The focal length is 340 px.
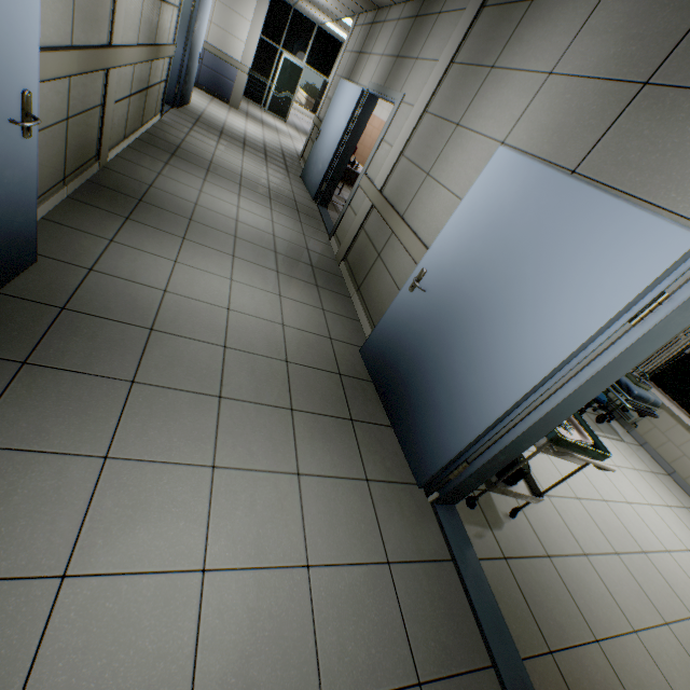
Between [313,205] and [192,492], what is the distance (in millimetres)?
6093

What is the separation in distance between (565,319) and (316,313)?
237 cm

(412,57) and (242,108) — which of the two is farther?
(242,108)

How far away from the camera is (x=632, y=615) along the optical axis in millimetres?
2576

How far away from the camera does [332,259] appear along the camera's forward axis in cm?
507

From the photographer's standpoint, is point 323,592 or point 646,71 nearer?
point 323,592

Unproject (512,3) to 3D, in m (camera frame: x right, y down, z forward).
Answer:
(1.48, -3.00, 3.04)

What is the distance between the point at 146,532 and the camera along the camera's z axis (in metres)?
1.51

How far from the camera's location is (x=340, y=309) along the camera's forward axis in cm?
398

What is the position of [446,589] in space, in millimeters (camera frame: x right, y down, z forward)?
(592, 1418, 2004)

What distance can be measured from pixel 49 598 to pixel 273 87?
15686 mm

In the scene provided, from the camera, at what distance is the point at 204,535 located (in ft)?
5.29

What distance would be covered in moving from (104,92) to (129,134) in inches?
57.8

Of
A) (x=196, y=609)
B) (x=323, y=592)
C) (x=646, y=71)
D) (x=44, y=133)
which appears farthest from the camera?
(x=44, y=133)

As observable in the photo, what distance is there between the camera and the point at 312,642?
1506 mm

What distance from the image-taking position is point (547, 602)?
228 cm

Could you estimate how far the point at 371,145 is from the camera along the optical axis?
9.48 m

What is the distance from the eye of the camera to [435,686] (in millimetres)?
1606

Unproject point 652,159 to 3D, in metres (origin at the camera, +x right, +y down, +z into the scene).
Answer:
(1.55, -0.94, 1.74)

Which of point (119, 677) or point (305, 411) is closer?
point (119, 677)

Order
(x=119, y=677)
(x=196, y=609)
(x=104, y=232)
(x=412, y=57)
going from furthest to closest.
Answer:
1. (x=412, y=57)
2. (x=104, y=232)
3. (x=196, y=609)
4. (x=119, y=677)

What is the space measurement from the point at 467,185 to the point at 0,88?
296cm

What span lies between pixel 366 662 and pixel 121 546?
1.19 metres
